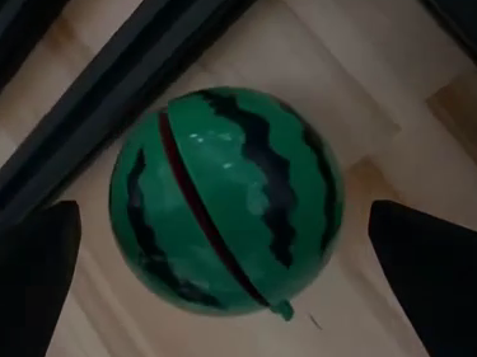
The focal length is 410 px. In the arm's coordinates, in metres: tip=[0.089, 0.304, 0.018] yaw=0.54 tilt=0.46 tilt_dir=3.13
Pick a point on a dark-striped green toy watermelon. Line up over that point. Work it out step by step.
Dark-striped green toy watermelon: at (227, 191)
Where the gripper would land: (229, 224)
Offset right in the picture: about 0.005 m
Offset up in the picture: about 0.013 m
Picture right, in the arm's axes = (cos(yaw), sin(yaw)) = (cos(0.54), sin(0.54)) = (0.858, 0.514)
Picture up, in the arm's axes = (-sin(yaw), cos(yaw)) = (-0.514, 0.858)
Move = offset right * picture right + offset up * picture up = 0.005 * (0.858, 0.514) + 0.013 * (-0.514, 0.858) = (-0.002, 0.014) m
Goal = tip + move = (0.089, 0.304) + (-0.002, 0.014) = (0.087, 0.318) m
Length of the move = sqrt((-0.002)^2 + 0.014^2) = 0.014 m
Lined up to begin with (within 0.02 m)? 0.014 < 0.02, so yes
